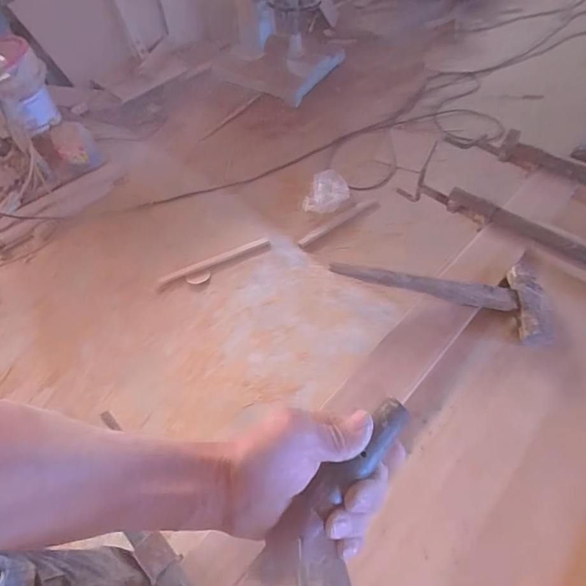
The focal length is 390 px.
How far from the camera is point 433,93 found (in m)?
2.379

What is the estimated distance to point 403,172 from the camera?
6.186 feet

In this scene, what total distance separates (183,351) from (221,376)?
0.174 m

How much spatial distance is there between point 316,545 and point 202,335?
3.879ft

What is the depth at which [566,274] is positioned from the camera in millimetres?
642

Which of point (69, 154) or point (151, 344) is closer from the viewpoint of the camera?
point (151, 344)

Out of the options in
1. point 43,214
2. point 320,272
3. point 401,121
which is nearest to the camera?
point 320,272

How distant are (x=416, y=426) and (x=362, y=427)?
0.911 feet

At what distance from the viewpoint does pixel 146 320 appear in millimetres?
1479

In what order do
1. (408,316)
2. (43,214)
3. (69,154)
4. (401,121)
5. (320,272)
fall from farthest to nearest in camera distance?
(401,121) > (69,154) > (43,214) > (320,272) > (408,316)

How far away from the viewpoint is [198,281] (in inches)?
60.03

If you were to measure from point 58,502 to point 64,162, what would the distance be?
7.342 feet

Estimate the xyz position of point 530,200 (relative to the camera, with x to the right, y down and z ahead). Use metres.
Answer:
(0.475, -0.185, 0.775)

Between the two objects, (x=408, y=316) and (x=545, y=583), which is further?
(x=408, y=316)

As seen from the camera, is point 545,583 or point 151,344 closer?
point 545,583

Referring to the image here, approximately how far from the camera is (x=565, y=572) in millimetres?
412

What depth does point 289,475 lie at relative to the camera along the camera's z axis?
0.258m

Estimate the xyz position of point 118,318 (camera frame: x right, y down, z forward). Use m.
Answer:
(-0.680, 0.098, 1.508)

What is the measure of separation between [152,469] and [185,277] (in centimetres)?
133.6

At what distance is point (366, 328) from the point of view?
138.2 cm

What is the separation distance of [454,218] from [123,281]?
4.751 ft

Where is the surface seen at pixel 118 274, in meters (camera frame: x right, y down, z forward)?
(-0.742, -0.080, 1.653)

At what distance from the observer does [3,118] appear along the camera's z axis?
5.538ft
